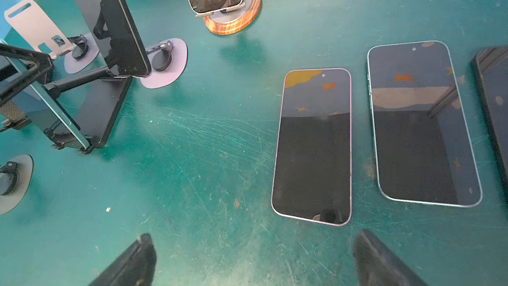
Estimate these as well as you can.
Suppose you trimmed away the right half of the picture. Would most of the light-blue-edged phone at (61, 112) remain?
yes
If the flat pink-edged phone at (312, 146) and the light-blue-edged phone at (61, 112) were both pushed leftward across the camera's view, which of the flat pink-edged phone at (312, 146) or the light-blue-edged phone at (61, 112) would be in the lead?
the light-blue-edged phone
